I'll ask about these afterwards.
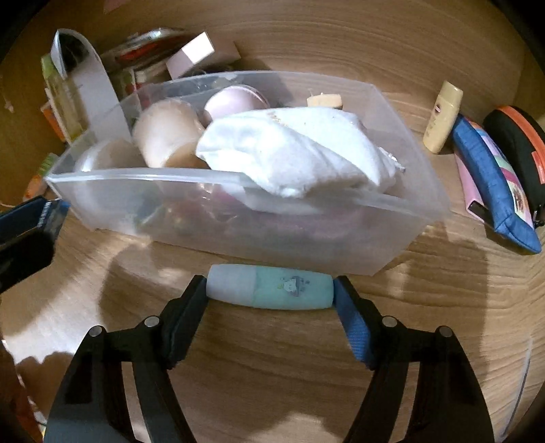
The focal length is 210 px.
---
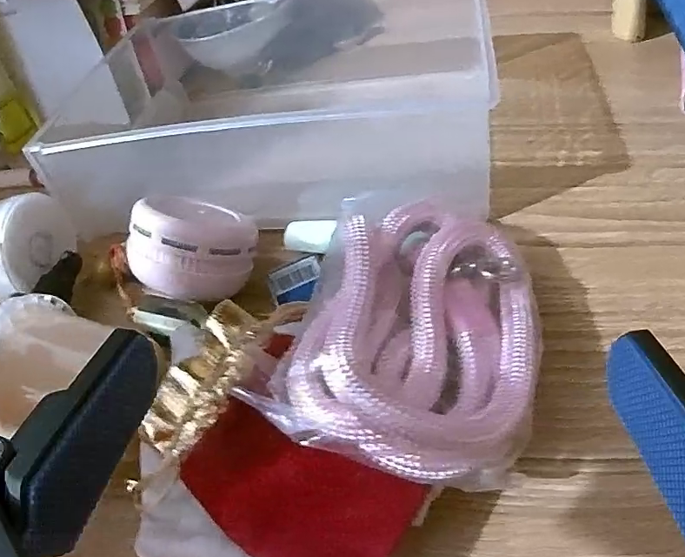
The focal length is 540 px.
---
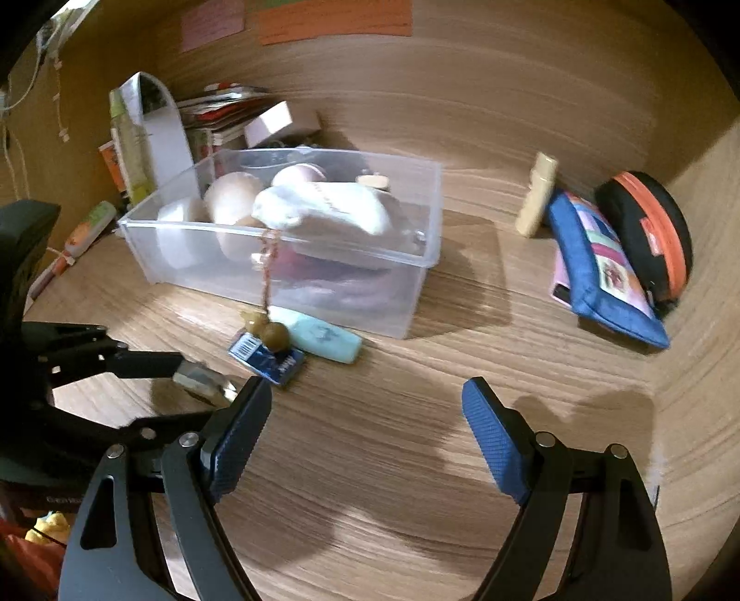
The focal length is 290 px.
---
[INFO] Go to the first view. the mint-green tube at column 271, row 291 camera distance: 109 mm
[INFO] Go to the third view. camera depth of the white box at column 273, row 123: 273 mm
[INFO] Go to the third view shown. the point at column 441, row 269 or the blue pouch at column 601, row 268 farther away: the point at column 441, row 269
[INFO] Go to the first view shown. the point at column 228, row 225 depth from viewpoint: 101 mm
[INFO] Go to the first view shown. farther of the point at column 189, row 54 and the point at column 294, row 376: the point at column 189, row 54
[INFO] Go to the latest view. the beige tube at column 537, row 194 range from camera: 248 mm
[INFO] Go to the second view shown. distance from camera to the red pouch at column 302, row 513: 155 mm
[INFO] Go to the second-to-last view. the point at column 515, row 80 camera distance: 333 mm
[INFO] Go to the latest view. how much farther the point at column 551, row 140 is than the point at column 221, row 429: 164 mm
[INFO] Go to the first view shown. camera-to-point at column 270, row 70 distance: 236 mm
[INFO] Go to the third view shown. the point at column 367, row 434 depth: 150 mm
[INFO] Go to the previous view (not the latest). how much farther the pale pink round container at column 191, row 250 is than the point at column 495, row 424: 67 mm
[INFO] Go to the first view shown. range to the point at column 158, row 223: 118 mm
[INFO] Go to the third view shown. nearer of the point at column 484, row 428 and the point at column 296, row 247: the point at column 484, row 428
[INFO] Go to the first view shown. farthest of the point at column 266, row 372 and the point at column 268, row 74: the point at column 268, row 74
